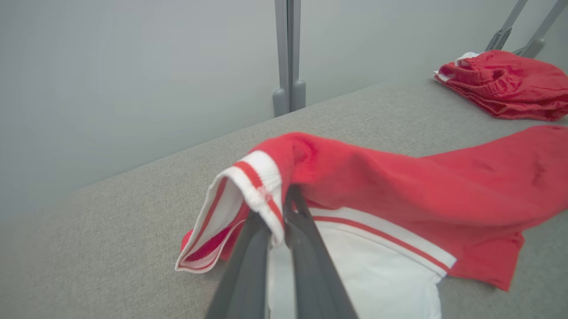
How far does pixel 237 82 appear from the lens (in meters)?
0.553

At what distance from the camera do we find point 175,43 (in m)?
0.433

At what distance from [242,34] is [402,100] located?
0.354 meters

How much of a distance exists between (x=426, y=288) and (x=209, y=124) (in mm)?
565

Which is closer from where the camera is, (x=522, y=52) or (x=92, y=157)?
(x=92, y=157)

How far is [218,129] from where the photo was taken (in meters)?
0.622

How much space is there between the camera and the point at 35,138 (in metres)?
0.428

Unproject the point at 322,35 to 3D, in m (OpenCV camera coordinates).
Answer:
(0.107, -0.318, 0.582)

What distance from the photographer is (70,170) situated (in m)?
0.507

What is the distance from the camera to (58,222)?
0.836 ft

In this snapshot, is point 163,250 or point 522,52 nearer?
point 163,250

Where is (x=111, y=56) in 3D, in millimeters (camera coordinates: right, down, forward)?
(-317, -183, 398)

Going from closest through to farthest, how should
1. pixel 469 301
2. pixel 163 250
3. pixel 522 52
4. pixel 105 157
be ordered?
pixel 469 301
pixel 163 250
pixel 105 157
pixel 522 52

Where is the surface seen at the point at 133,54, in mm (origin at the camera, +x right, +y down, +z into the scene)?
(-284, -192, 413)

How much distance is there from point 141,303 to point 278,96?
1.809 feet

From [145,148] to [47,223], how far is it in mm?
325

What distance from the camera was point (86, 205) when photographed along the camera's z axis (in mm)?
270

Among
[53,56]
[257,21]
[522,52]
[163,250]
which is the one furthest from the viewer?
[522,52]

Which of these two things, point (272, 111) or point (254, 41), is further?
point (272, 111)

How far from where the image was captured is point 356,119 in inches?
13.08

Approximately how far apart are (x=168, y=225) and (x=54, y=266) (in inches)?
4.77

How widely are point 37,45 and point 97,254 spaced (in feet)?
1.225

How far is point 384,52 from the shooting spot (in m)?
0.716
